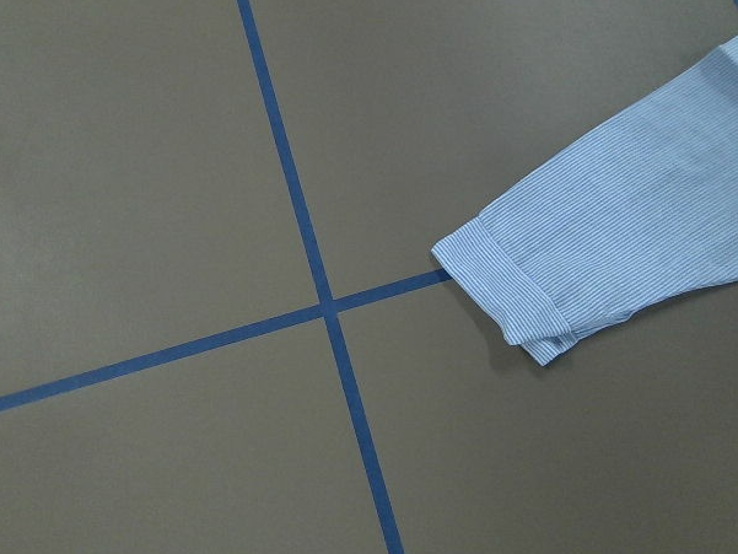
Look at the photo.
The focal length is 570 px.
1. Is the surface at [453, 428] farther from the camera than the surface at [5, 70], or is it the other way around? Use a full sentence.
Between the surface at [453, 428] and the surface at [5, 70], the greater distance from the camera belongs to the surface at [5, 70].
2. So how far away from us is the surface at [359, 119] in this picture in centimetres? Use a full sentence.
The z-distance from the camera to the surface at [359, 119] is 44.9 centimetres.
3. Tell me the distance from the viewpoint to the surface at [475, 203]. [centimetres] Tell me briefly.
The surface at [475, 203] is at a depth of 42.8 centimetres.
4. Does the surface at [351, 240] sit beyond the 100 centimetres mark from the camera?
no
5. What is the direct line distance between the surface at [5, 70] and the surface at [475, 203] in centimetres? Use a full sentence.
The straight-line distance between the surface at [5, 70] and the surface at [475, 203] is 40.1 centimetres.
